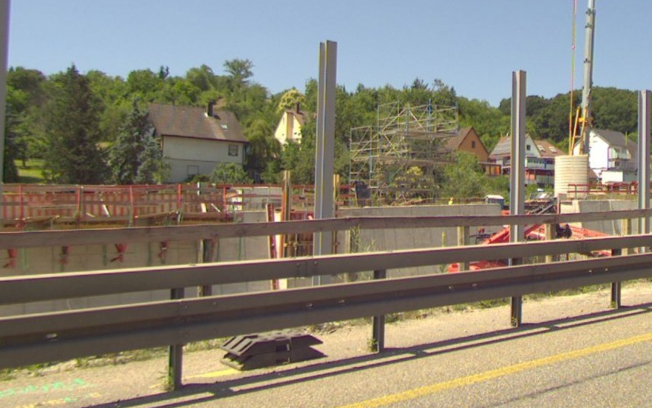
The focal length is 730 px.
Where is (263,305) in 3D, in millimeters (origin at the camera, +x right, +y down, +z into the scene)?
(-2805, 4531, 34660)

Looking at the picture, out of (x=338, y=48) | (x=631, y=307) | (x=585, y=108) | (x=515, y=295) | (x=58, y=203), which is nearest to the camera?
(x=515, y=295)

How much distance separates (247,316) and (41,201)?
32.3ft

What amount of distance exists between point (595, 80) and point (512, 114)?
5862 centimetres

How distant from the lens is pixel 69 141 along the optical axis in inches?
2219

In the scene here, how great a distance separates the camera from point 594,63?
226 feet

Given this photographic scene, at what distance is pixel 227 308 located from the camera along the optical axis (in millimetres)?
33587

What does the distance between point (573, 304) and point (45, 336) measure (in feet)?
80.8

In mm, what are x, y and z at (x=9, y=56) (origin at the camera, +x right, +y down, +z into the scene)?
(-3870, -1757, 9402)

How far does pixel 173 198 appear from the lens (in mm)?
30573

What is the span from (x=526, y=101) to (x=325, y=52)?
5.11m

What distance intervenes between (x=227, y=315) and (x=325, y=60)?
2274 centimetres

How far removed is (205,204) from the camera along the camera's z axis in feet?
110

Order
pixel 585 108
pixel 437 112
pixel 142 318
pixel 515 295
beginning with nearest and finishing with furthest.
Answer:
1. pixel 515 295
2. pixel 142 318
3. pixel 437 112
4. pixel 585 108

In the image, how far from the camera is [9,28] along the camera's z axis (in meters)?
9.49

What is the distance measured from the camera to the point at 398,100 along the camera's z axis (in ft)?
167

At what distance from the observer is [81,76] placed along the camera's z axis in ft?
187

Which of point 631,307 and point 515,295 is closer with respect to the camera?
point 515,295

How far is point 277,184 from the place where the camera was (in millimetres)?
37490

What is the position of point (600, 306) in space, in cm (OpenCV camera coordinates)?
(352, 126, 908)

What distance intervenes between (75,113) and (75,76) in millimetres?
3196

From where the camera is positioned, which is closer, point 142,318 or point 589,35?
point 142,318

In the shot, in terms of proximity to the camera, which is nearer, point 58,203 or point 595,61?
point 58,203
